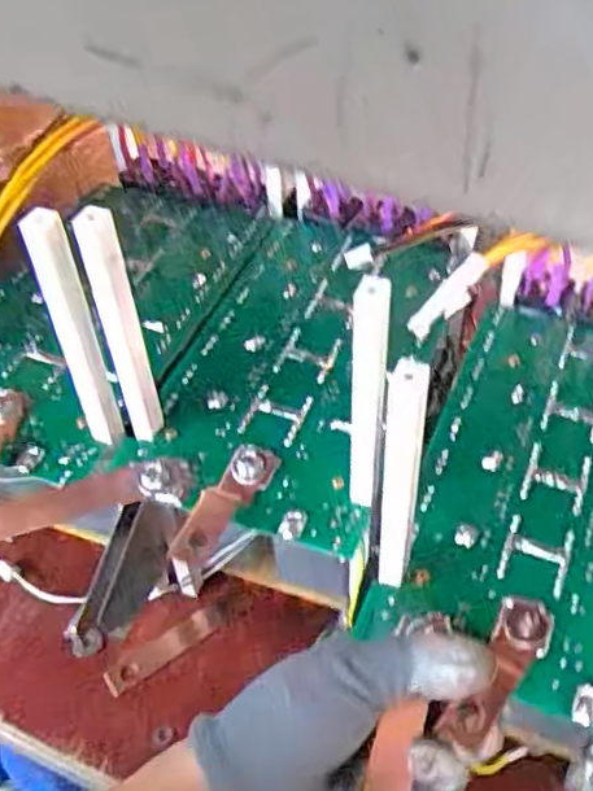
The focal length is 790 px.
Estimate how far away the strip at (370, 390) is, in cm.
33.0
